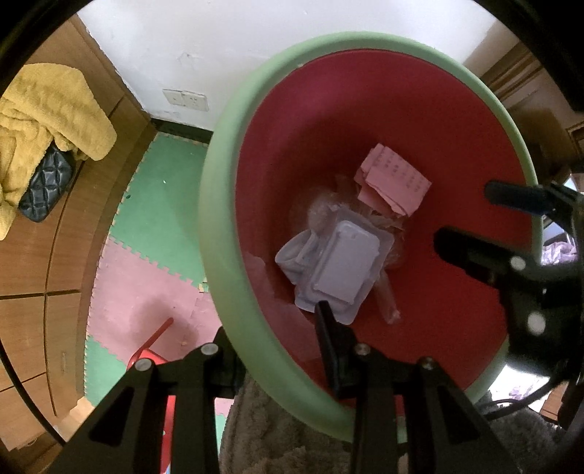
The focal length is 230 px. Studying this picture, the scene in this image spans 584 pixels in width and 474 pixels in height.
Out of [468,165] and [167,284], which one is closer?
[468,165]

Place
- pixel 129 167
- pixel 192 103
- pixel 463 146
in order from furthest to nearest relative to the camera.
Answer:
1. pixel 129 167
2. pixel 192 103
3. pixel 463 146

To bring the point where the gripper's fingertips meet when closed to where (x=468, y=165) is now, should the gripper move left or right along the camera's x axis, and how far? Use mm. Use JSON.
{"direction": "right", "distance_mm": 157}

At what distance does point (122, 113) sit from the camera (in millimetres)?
541

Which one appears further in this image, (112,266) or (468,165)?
(112,266)

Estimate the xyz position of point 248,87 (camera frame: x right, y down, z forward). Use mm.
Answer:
(-17, -72, 80)

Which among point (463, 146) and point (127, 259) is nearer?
point (463, 146)

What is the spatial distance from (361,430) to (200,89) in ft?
2.342

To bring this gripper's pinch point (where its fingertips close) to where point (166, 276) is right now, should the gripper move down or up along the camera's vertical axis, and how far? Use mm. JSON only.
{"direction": "down", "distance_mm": 86}

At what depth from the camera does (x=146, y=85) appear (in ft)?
1.614

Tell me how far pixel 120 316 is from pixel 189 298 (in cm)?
39.2

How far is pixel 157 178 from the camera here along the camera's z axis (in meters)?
0.836

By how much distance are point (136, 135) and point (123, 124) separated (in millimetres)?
119

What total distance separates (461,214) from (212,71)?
57.3 cm

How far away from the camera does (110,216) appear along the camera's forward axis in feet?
2.483

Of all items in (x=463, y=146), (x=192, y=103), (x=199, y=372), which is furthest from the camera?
(x=192, y=103)

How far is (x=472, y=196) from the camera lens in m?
0.144

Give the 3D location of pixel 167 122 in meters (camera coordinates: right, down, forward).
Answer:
(-0.514, -0.550, 0.755)

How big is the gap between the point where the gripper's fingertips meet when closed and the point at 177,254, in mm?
833

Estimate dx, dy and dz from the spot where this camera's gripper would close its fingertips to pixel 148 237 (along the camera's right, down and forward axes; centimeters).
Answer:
(-59.0, -8.2, 69.3)

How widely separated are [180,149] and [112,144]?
43.1cm

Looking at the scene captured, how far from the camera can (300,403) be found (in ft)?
0.203

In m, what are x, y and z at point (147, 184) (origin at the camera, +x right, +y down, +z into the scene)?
(-0.619, -0.285, 0.829)

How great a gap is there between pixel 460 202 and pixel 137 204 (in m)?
1.073

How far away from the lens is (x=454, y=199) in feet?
0.532

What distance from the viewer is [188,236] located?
2.767 feet

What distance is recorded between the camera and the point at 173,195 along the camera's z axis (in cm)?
84.2
